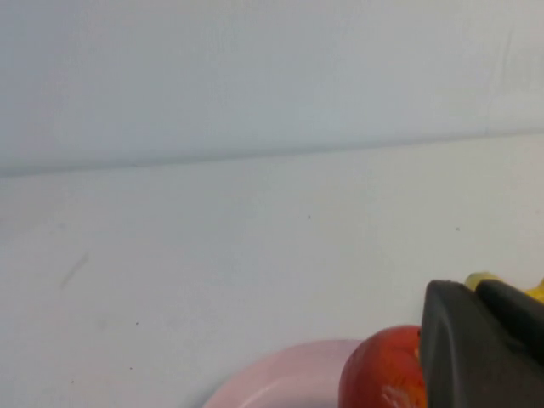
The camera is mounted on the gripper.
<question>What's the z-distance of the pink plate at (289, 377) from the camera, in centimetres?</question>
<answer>34.0 cm, roughly.</answer>
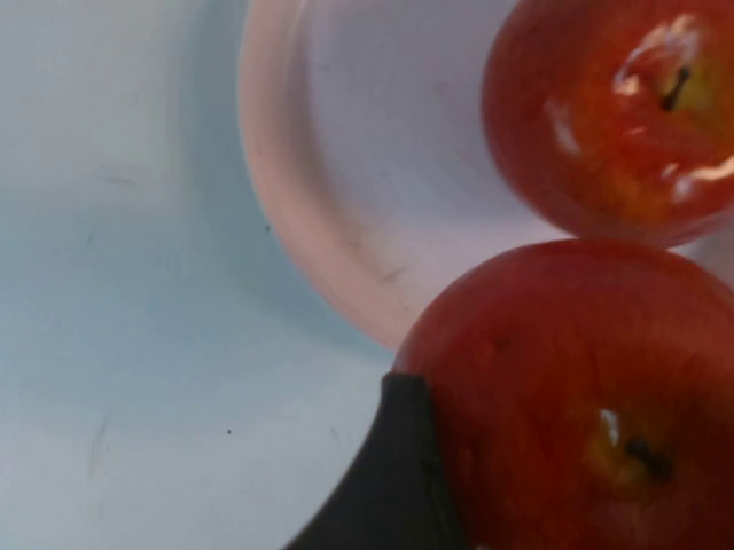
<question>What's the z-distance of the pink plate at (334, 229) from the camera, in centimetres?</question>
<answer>24.6 cm, roughly.</answer>
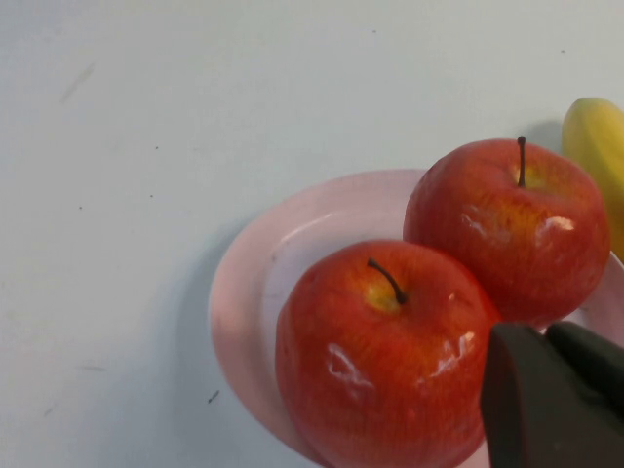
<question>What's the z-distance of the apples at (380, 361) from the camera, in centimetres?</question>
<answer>17.0 cm, roughly.</answer>
